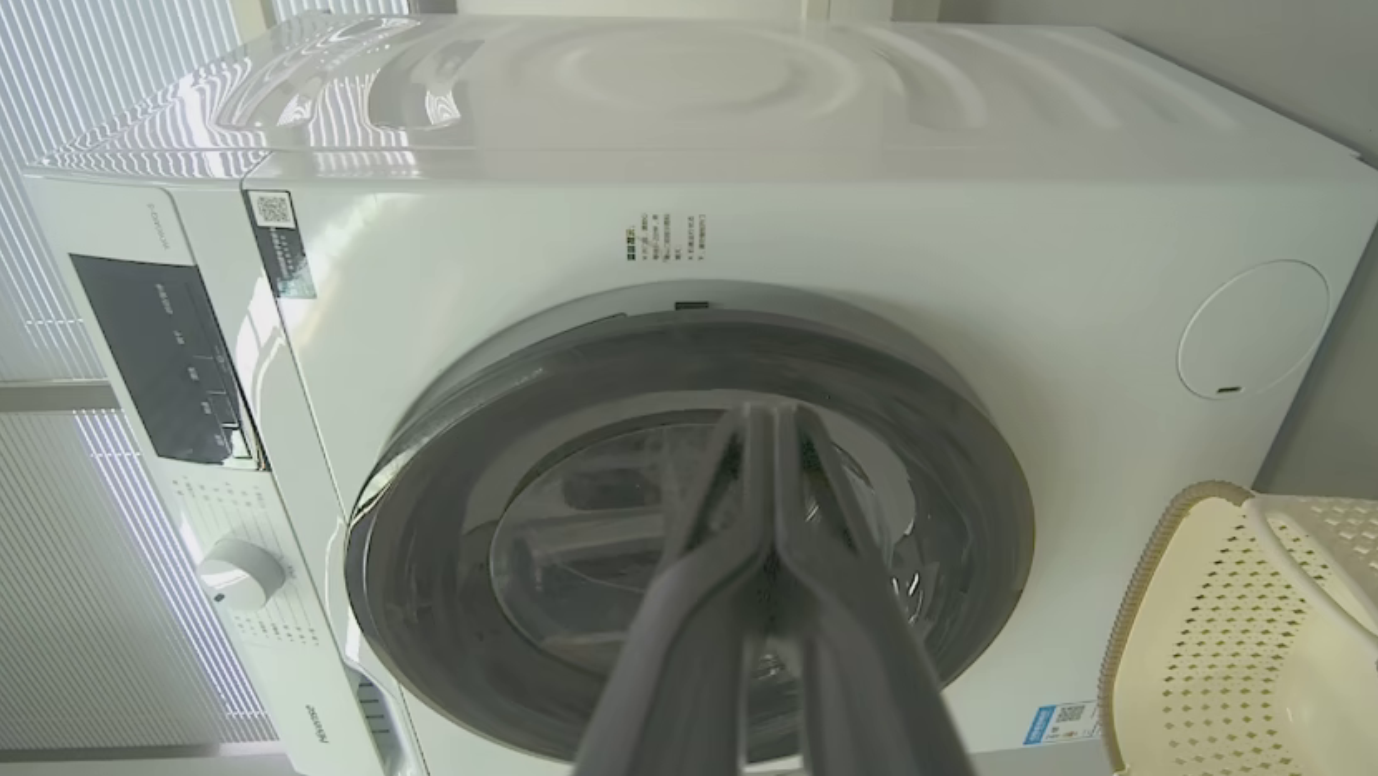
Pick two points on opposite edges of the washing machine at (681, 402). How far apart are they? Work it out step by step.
Actual span ≈ 79.4 cm
Opposite edges: (122, 402), (1289, 402)
Apparent span = 1289 - 122 = 1167 px
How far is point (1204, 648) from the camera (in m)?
0.617
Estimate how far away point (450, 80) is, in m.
0.610
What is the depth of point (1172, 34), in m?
0.762
